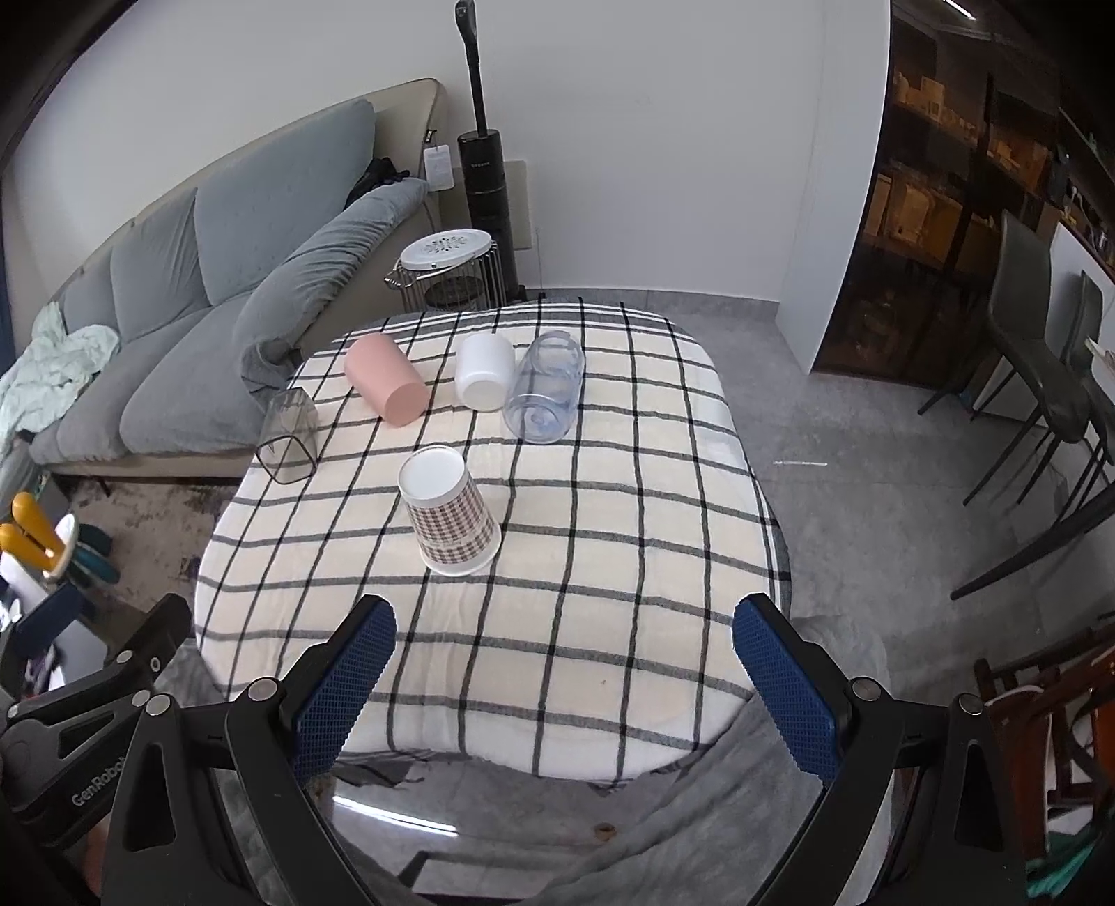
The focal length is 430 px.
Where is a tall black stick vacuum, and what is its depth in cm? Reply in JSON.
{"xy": [481, 149], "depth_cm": 83.0}
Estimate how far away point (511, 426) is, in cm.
41.6
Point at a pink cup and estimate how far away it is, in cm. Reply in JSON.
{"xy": [377, 366], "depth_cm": 43.3}
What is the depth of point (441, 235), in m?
0.755
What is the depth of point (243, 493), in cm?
40.9
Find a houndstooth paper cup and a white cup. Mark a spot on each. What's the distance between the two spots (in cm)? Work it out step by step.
Houndstooth paper cup: at (458, 536), depth: about 31.4 cm
White cup: at (486, 357), depth: about 43.1 cm
Offset in the image plane: about 17.1 cm
Depth offset = 43.1 - 31.4 = 11.7 cm
Straight-line distance = sqrt(offset in the image plane^2 + depth offset^2) = sqrt(17.1^2 + 11.7^2) = 20.7 cm
